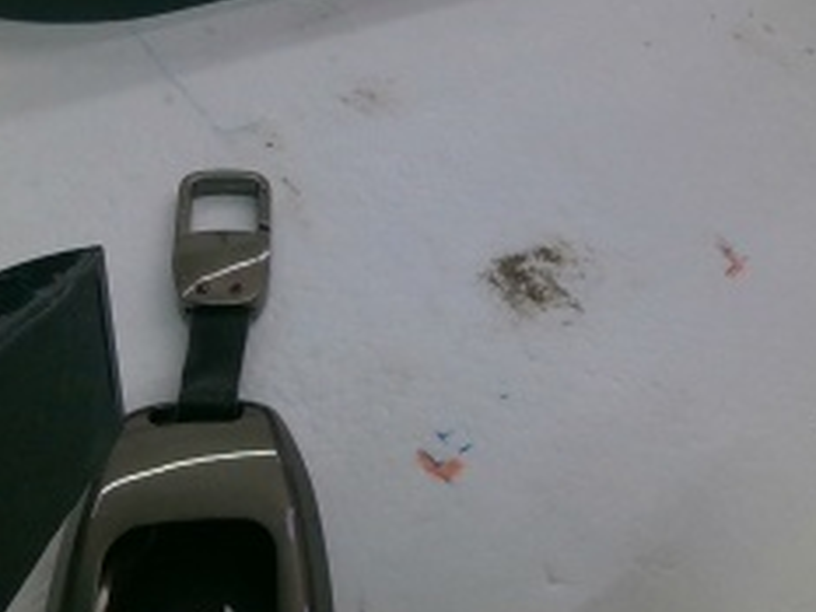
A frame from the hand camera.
If a sideways scanning beam hits the key fob after the stain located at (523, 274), is it travelling toward the right or left? left
In 'from the camera, the key fob is on the ___ of the stain', which option is correct, right or left? left
A laser rangefinder at the camera fires one pulse that strikes both the key fob and the stain. Does the reflection off the key fob come back earlier? yes
